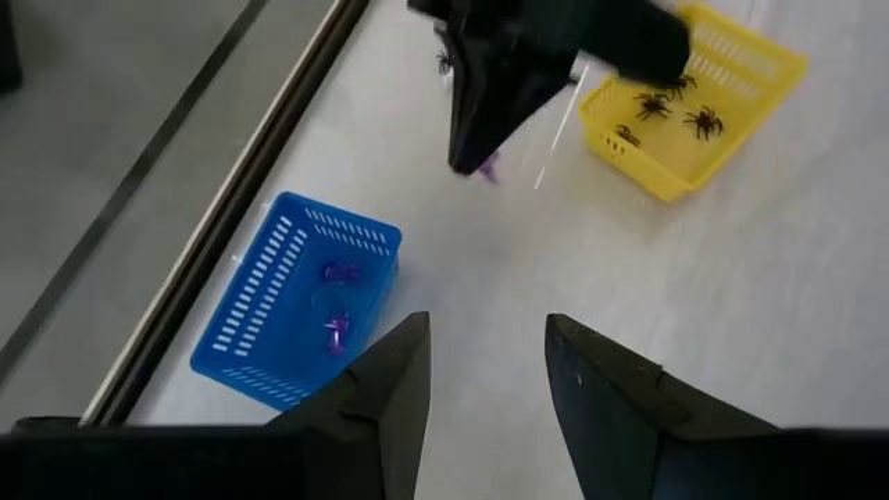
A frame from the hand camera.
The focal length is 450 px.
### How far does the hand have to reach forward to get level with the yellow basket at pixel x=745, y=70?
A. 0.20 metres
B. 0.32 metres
B.

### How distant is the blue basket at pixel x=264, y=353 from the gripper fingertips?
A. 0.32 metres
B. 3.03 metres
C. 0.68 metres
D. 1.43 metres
A.

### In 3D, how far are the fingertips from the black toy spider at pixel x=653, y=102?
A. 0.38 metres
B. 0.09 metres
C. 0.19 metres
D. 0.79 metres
A.

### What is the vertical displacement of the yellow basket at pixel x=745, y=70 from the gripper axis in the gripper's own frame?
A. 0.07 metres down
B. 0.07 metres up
B.

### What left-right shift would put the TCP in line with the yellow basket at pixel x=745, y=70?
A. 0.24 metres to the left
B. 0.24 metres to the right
B.

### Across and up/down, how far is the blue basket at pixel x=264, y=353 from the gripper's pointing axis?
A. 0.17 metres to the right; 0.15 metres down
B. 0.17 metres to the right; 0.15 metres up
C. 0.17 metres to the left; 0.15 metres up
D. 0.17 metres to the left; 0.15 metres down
D.

